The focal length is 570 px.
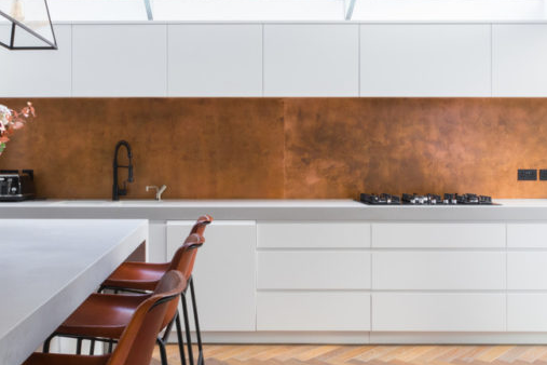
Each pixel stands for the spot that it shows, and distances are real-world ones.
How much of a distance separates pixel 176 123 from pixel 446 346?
2.42m

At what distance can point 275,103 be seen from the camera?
4348 mm

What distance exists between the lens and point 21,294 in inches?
49.0

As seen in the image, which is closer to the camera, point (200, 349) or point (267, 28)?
point (200, 349)

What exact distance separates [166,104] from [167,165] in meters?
0.47

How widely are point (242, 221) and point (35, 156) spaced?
1739 mm

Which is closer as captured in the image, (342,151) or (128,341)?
(128,341)

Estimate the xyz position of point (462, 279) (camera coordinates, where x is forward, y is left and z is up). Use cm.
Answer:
(384, -120, -61)

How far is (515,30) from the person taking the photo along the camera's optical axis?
13.2ft

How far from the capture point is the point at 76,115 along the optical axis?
13.9 feet

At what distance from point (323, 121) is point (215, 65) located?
0.97m

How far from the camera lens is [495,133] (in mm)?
4452

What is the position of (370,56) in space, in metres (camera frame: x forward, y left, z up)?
(3.99, -0.67, 0.87)

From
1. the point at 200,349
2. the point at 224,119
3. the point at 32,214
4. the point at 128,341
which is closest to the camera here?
the point at 128,341

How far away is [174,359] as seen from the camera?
3.47 m

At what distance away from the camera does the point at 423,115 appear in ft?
14.5

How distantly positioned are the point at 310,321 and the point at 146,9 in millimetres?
2445

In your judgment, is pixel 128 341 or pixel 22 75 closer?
pixel 128 341

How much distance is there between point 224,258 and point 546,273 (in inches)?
81.3

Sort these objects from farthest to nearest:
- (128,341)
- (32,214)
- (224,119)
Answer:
(224,119)
(32,214)
(128,341)

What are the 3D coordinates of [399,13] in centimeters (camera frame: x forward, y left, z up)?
(422, -92, 124)

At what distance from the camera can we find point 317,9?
414 cm

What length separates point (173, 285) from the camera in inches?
51.3
